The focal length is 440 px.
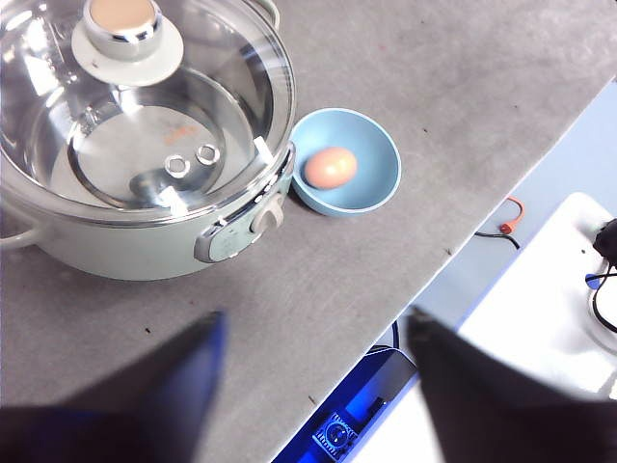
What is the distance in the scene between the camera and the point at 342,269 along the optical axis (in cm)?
45.4

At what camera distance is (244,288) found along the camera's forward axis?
1.393ft

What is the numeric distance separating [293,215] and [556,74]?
0.465 m

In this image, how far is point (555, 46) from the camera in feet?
2.184

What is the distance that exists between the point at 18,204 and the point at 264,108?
0.204m

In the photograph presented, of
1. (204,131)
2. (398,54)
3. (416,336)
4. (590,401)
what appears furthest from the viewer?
(398,54)

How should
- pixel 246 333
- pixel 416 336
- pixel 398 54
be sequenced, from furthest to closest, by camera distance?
pixel 398 54 > pixel 246 333 > pixel 416 336

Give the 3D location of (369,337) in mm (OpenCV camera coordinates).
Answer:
(54, 104, 433)

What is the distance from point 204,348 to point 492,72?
626 millimetres

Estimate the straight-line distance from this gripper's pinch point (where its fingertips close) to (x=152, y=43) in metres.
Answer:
0.243

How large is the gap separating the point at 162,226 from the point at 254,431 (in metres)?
0.202

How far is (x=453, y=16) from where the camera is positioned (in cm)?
64.1

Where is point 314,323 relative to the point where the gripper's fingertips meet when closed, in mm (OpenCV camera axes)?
(-1, 63, 294)

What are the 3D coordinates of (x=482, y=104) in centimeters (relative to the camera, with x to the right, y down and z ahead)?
(22.3, -17.0, 58.7)

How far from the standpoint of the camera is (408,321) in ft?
0.438

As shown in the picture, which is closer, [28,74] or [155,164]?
[28,74]

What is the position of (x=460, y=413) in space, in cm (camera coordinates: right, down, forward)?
(3.1, 3.9, 9.5)

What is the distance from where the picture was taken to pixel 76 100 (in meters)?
0.386

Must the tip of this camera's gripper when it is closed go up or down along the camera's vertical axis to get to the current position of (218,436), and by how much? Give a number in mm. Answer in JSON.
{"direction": "down", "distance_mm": 146}

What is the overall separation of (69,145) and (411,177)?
355 millimetres

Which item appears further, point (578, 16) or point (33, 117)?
point (578, 16)

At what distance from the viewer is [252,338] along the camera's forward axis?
16.09 inches

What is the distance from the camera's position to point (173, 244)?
32.0cm

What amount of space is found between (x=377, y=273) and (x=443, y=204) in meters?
0.125

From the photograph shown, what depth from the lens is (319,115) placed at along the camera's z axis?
17.78 inches

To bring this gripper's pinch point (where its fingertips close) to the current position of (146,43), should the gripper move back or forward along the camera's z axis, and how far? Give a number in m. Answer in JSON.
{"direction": "forward", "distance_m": 0.154}

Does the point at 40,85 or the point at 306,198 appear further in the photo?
the point at 306,198
